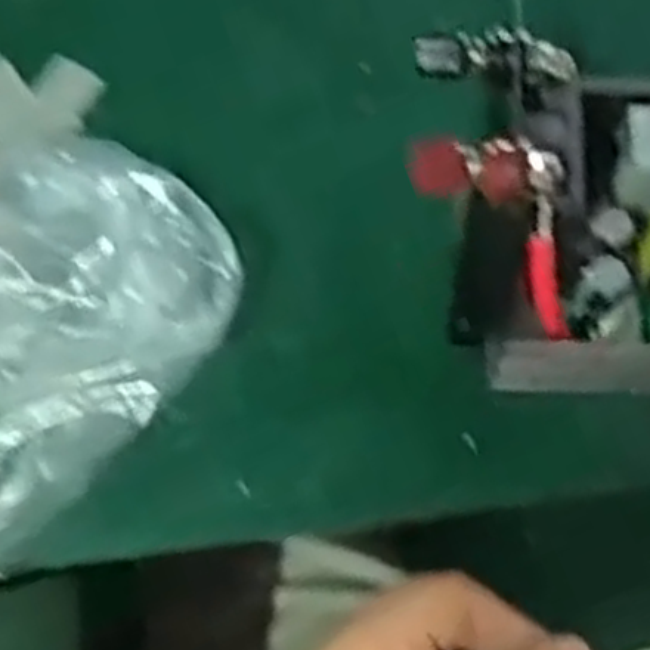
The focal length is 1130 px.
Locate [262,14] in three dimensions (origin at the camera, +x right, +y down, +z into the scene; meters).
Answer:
(-0.027, -0.137, 0.495)

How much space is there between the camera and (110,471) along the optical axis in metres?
0.421

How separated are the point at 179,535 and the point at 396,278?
13.1 cm

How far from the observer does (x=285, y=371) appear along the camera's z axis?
1.439ft

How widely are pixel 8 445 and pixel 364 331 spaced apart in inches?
5.55

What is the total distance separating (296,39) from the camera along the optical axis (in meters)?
0.491

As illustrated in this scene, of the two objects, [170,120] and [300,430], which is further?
[170,120]

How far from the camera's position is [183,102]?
483mm

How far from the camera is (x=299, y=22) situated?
0.492 meters

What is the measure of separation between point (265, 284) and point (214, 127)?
0.263 feet

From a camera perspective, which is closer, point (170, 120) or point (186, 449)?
point (186, 449)

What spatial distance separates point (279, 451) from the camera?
432 millimetres

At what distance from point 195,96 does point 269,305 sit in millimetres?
104

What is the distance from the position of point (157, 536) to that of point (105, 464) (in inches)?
1.29

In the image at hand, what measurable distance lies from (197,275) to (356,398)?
0.081 m

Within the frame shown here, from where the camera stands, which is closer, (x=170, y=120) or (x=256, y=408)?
(x=256, y=408)

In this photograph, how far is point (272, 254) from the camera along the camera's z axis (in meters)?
0.446

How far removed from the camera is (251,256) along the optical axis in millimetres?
442

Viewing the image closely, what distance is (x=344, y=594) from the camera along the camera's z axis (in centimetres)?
64.2

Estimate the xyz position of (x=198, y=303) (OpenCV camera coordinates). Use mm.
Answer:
(-46, -8, 413)

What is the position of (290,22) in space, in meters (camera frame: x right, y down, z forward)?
(-0.015, -0.133, 0.493)
